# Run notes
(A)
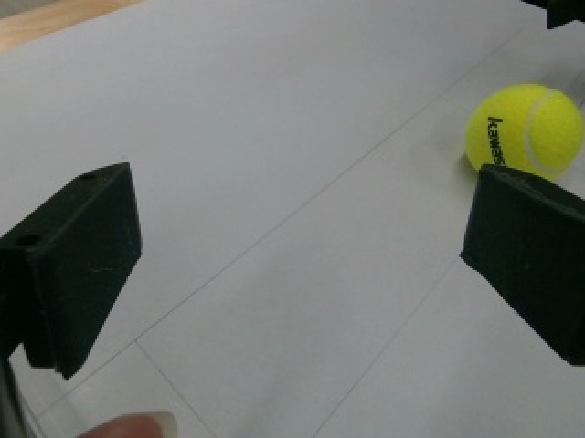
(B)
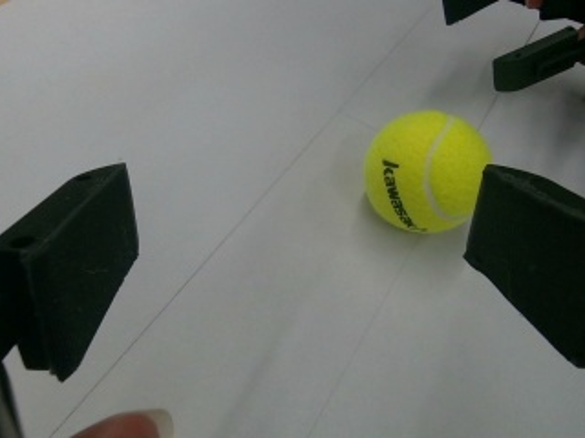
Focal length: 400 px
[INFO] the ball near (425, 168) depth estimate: 7.7 in
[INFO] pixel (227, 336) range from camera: 7.8 in
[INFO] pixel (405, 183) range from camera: 7.9 in
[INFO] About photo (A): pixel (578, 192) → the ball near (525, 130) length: 3.5 in
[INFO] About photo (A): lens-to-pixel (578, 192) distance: 11.4 in
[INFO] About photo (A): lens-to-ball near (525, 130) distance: 9.5 in
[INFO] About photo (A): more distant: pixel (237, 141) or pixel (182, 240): Pixel (237, 141)
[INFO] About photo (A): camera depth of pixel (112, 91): 12.2 in
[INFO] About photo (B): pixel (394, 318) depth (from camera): 8.3 in
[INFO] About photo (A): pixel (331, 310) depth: 8.4 in
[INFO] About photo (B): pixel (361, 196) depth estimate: 10.0 in
